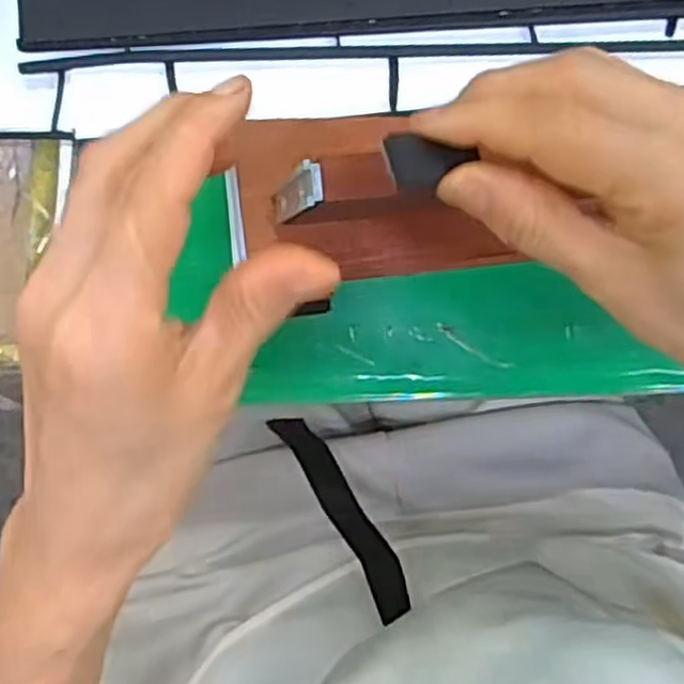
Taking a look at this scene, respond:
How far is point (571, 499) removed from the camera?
0.477 meters

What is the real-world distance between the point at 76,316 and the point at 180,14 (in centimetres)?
20.8

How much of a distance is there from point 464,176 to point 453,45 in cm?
18.7

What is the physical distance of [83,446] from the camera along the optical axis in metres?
0.205

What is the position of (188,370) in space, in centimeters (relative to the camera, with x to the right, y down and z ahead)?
(-4.0, 0.5, 20.9)

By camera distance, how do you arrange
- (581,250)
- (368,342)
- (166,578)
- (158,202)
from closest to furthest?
(158,202)
(581,250)
(368,342)
(166,578)

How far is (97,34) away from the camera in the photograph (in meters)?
0.333

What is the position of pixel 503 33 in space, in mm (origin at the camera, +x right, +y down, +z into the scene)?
(81, -153, 365)

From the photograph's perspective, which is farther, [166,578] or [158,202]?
[166,578]

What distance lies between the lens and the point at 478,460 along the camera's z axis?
0.487m

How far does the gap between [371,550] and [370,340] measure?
100 mm

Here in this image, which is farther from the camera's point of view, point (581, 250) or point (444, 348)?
point (444, 348)

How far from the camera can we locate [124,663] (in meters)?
0.471

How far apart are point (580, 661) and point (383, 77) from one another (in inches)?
9.75

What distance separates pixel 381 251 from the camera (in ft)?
1.077

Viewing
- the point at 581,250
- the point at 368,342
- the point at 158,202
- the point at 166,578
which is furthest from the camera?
the point at 166,578

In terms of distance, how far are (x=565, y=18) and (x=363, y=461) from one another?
271 millimetres

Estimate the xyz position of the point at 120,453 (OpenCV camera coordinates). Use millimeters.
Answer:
(-56, 26, 208)

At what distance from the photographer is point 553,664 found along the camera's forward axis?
26.5 cm

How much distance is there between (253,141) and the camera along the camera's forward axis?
0.312 m

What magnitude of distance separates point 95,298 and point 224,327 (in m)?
0.038

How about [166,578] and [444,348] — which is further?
[166,578]

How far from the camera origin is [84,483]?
211 millimetres
